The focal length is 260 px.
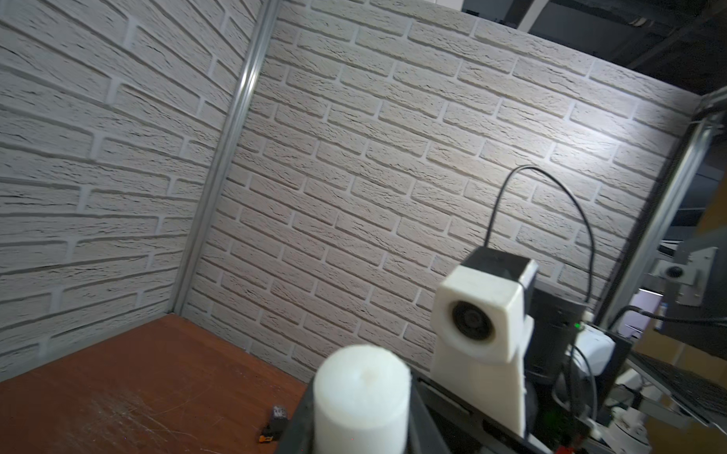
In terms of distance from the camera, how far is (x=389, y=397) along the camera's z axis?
65 mm

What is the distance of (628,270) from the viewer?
0.596m

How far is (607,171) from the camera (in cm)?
61.2

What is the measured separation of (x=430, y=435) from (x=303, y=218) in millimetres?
674

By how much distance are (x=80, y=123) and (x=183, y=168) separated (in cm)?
21.5

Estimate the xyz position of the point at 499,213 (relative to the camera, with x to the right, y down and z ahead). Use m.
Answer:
(0.327, -0.029, 0.643)

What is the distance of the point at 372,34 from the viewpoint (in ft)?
2.181

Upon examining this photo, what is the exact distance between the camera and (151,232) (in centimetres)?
61.8

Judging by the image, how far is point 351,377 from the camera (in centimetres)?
6.8

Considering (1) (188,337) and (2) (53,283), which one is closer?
(2) (53,283)

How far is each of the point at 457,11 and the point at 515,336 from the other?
744 mm

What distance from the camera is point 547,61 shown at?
2.001 ft

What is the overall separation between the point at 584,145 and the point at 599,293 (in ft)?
1.064

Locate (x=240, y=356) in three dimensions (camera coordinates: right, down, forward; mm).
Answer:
(-318, 311, 667)

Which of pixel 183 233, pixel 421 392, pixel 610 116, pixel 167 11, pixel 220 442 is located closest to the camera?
pixel 421 392

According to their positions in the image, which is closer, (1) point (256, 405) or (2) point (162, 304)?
(1) point (256, 405)

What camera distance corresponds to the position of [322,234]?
70.5cm

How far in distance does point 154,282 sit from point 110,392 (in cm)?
27.8

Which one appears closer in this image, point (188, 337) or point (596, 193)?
point (596, 193)

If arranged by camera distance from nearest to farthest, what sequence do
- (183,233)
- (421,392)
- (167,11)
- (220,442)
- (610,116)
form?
(421,392) < (220,442) < (167,11) < (610,116) < (183,233)

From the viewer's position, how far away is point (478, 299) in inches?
4.43

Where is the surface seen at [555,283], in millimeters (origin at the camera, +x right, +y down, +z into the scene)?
(461, 127, 638)

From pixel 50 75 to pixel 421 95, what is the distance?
2.139 ft
